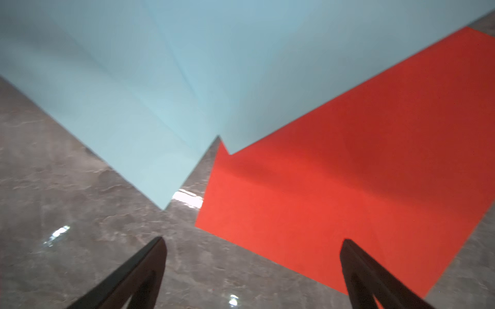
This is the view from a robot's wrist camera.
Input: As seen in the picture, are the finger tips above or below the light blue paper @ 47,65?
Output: below
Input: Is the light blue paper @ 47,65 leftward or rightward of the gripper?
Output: left
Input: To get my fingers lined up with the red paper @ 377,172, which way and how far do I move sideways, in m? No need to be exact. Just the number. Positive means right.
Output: +0.09
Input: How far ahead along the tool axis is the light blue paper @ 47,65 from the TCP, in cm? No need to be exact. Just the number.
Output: 9
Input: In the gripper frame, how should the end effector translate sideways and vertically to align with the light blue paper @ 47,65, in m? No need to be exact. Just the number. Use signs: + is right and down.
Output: [-0.16, -0.08]
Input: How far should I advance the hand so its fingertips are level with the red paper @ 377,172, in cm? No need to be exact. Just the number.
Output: 4
